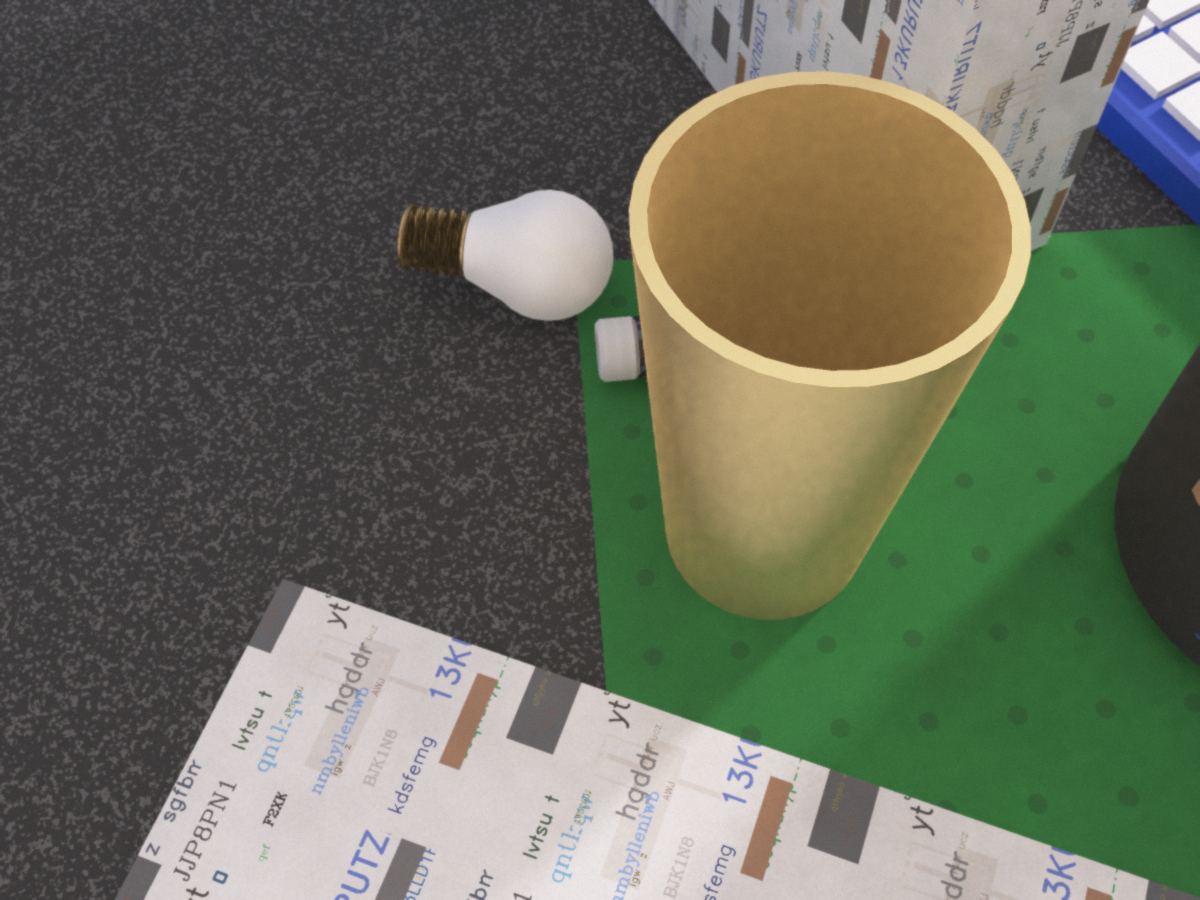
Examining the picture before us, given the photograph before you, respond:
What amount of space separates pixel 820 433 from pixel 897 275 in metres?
0.058

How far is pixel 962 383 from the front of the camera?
0.791ft

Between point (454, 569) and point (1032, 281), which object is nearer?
point (454, 569)

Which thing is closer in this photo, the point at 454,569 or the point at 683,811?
the point at 683,811

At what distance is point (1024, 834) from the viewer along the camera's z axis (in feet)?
0.986

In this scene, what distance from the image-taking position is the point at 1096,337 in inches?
14.28

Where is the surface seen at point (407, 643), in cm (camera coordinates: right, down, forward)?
(-4.3, 4.4, 32.2)

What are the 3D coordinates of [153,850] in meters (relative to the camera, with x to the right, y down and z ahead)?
(-0.093, 0.084, 0.300)

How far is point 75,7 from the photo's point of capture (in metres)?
0.424

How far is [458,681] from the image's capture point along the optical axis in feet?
1.043

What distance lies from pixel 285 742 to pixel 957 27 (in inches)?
8.05

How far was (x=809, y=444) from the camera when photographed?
240mm

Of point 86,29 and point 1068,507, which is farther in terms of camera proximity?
point 86,29

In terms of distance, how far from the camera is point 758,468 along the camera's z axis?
0.253m

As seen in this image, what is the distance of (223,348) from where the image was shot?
36.3cm

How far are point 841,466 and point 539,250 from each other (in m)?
0.119

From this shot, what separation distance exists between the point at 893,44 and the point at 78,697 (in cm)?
22.9

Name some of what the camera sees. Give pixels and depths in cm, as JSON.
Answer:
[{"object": "bulb", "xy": [516, 251], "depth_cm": 34.2}]
